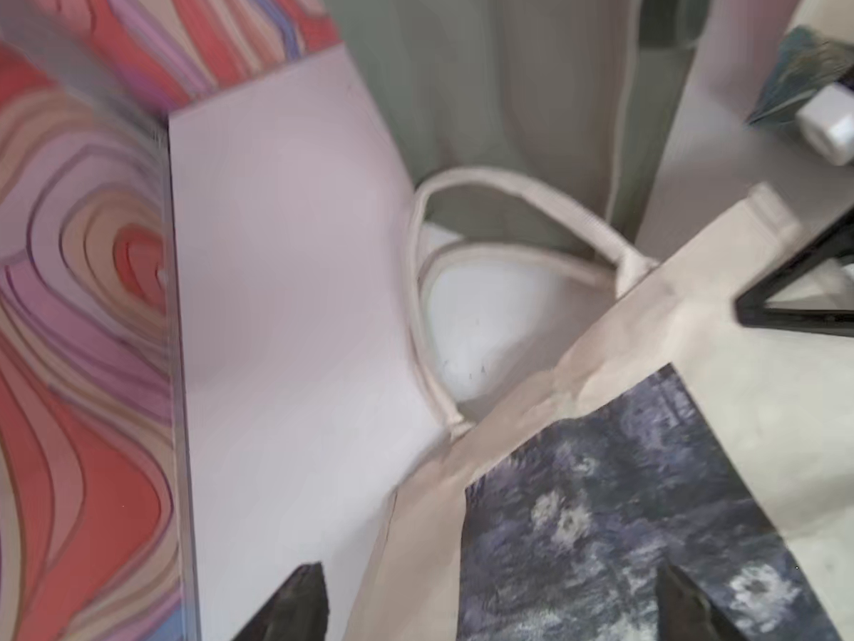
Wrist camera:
> Which way across the photo must the white webbing handle near [520, 186] be dragged so that it reaches the canvas bag near [787, 460]? Answer right or left.
right
> Does sliding the canvas bag near [787, 460] across to the white webbing handle near [520, 186] bring it closer to the camera or take it farther from the camera?
farther
> Considering only down and up in the image, which one brings the gripper closer to the white webbing handle near [520, 186]?
up
> What vertical direction in the picture is the canvas bag near [787, 460] from the white webbing handle near [520, 186], up or down?
down
